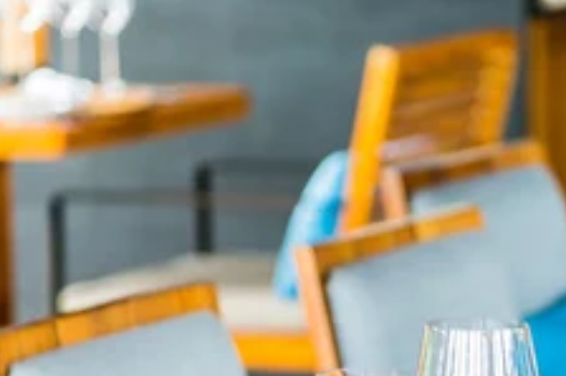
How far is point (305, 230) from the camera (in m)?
7.041
